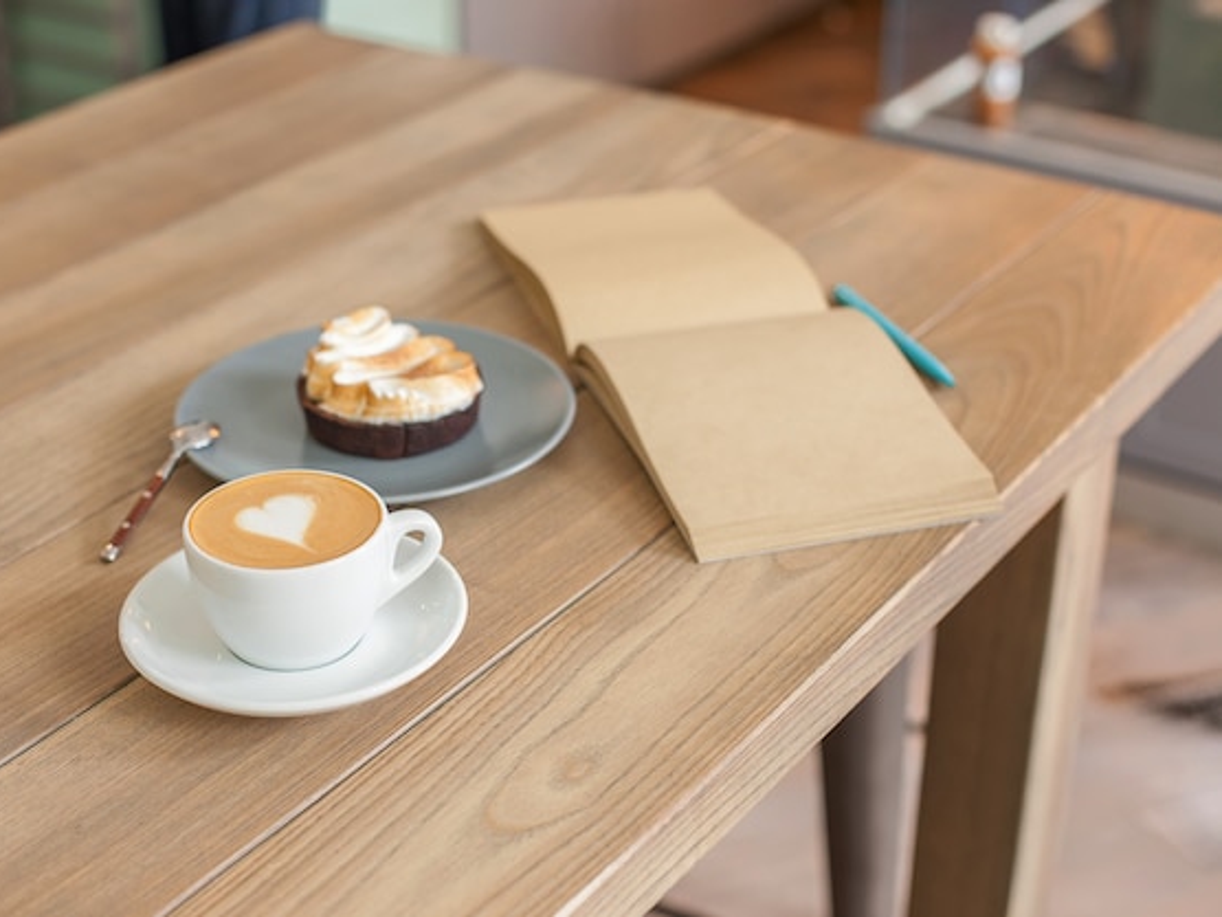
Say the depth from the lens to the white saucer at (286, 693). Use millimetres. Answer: 1247mm
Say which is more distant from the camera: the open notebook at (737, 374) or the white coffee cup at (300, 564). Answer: The open notebook
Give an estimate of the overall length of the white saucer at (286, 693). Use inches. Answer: 6.0in
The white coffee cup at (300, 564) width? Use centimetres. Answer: 9.0cm
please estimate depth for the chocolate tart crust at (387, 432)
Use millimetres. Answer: 1412mm
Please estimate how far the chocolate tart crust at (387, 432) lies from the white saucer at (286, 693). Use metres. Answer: 0.207m
